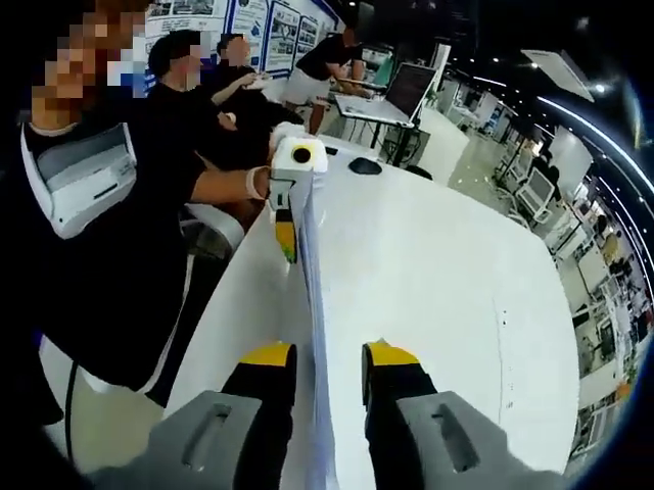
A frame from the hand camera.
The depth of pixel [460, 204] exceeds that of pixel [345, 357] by 22.5 cm.
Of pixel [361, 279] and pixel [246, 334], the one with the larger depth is pixel [361, 279].
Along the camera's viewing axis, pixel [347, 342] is 31.2 cm out.
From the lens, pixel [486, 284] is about 38.3 cm away.
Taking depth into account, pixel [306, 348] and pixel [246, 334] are 9.7 cm apart.
